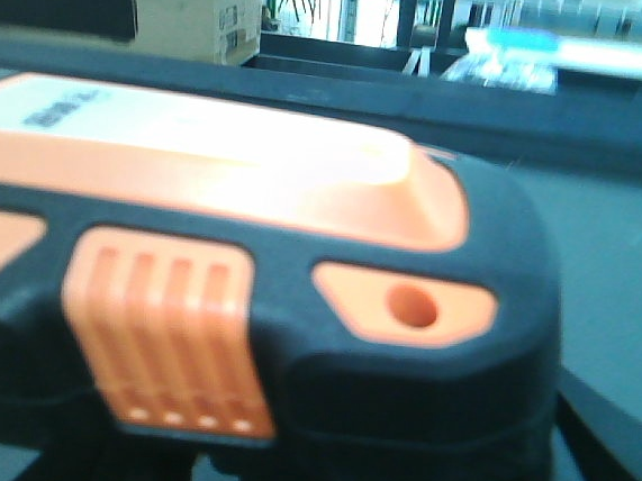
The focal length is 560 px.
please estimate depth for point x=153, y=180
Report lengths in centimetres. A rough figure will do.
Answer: 7 centimetres
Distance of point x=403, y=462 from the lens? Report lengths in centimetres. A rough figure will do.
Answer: 8 centimetres
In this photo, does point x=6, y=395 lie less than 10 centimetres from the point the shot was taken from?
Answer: yes
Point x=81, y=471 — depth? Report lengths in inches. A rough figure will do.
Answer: 3 inches
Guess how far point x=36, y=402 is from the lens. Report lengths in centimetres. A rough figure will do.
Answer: 7 centimetres
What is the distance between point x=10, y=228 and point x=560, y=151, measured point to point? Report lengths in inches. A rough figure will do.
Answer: 29 inches
